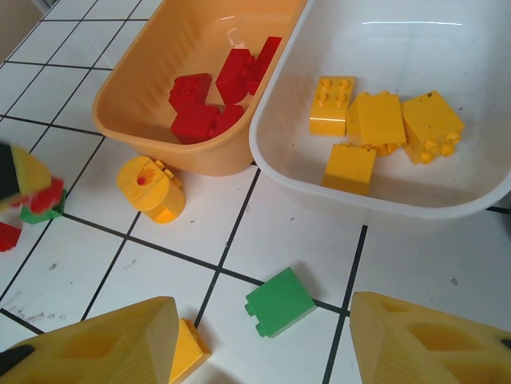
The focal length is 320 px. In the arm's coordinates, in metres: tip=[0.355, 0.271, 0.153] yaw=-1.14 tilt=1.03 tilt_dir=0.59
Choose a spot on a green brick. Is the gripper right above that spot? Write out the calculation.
Green brick: at (281, 302)
Going straight down, the gripper lands at: (314, 352)
Offset right in the picture: about -0.018 m
Offset up in the picture: about 0.030 m
Picture right, in the arm's axes = (cos(yaw), sin(yaw)) = (cos(-1.14), sin(-1.14)) = (0.418, -0.909)
Picture up, in the arm's axes = (-sin(yaw), cos(yaw)) = (0.909, 0.418)
Move = offset right * picture right + offset up * picture up = -0.018 * (0.418, -0.909) + 0.030 * (0.909, 0.418) = (0.020, 0.029) m
Goal = tip + move = (0.355, 0.271) + (0.020, 0.029) = (0.375, 0.300) m
Length of the move = sqrt(0.020^2 + 0.029^2) = 0.035 m
Lined up (within 0.02 m)? 0.035 >= 0.02, so no
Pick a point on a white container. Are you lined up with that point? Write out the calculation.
White container: at (410, 48)
Going straight down, the gripper lands at: (314, 352)
Offset right in the picture: about 0.120 m
Offset up in the picture: about 0.256 m
Picture right, in the arm's axes = (cos(yaw), sin(yaw)) = (cos(-1.14), sin(-1.14)) = (0.418, -0.909)
Picture up, in the arm's axes = (-sin(yaw), cos(yaw)) = (0.909, 0.418)
Move = offset right * picture right + offset up * picture up = 0.120 * (0.418, -0.909) + 0.256 * (0.909, 0.418) = (0.283, -0.002) m
Goal = tip + move = (0.355, 0.271) + (0.283, -0.002) = (0.638, 0.269) m
Length of the move = sqrt(0.283^2 + (-0.002)^2) = 0.283 m
Lined up (within 0.02 m)? 0.283 >= 0.02, so no
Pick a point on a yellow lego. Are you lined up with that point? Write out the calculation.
Yellow lego: at (433, 127)
Going straight down, the gripper lands at: (314, 352)
Offset right in the picture: about 0.102 m
Offset up in the picture: about 0.137 m
Picture right, in the arm's axes = (cos(yaw), sin(yaw)) = (cos(-1.14), sin(-1.14)) = (0.418, -0.909)
Picture up, in the arm's axes = (-sin(yaw), cos(yaw)) = (0.909, 0.418)
Move = offset right * picture right + offset up * picture up = 0.102 * (0.418, -0.909) + 0.137 * (0.909, 0.418) = (0.167, -0.035) m
Goal = tip + move = (0.355, 0.271) + (0.167, -0.035) = (0.522, 0.236) m
Length of the move = sqrt(0.167^2 + (-0.035)^2) = 0.171 m
Lined up (within 0.02 m)? 0.171 >= 0.02, so no
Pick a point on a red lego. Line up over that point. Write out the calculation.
Red lego: at (190, 90)
Going straight down, the gripper lands at: (314, 352)
Offset right in the picture: about -0.096 m
Offset up in the picture: about 0.240 m
Picture right, in the arm's axes = (cos(yaw), sin(yaw)) = (cos(-1.14), sin(-1.14)) = (0.418, -0.909)
Picture up, in the arm's axes = (-sin(yaw), cos(yaw)) = (0.909, 0.418)
Move = offset right * picture right + offset up * picture up = -0.096 * (0.418, -0.909) + 0.240 * (0.909, 0.418) = (0.178, 0.188) m
Goal = tip + move = (0.355, 0.271) + (0.178, 0.188) = (0.533, 0.459) m
Length of the move = sqrt(0.178^2 + 0.188^2) = 0.259 m
Lined up before the move (within 0.02 m)? 0.259 >= 0.02, so no
